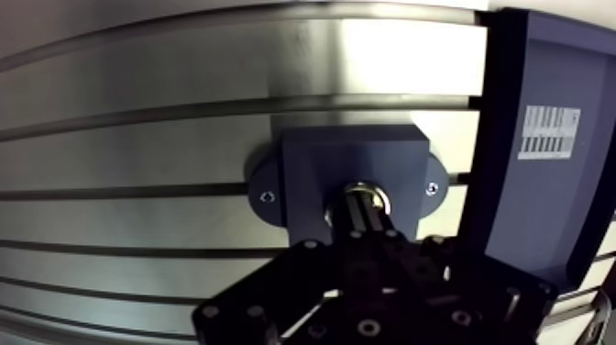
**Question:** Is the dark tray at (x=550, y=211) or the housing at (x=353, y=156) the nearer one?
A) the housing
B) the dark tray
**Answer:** A) the housing

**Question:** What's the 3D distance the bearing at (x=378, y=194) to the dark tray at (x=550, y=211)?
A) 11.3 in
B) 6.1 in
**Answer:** B) 6.1 in

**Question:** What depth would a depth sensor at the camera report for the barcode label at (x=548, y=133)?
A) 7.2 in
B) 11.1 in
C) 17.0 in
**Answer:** A) 7.2 in

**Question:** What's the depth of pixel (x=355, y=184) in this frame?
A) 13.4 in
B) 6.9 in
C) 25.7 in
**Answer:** B) 6.9 in

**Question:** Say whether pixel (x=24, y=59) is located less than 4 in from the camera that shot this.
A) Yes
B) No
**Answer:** B) No

